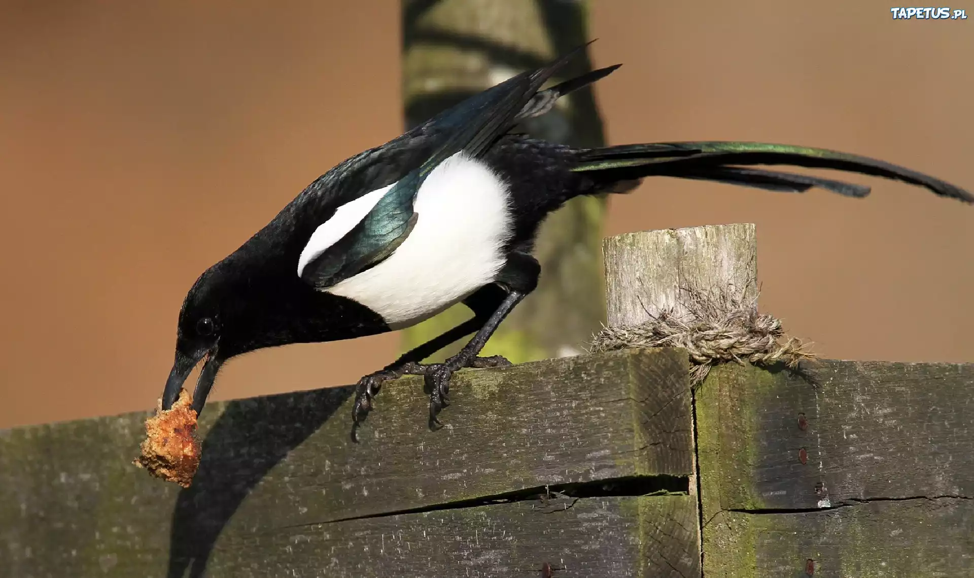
| grip width for the orange crumb of food | 0.031 m |
| more distant of the orange crumb of food / the frayed twine | the orange crumb of food |
| the orange crumb of food size along longest axis | 0.049 m |
| physical length of the frayed twine | 0.098 m |
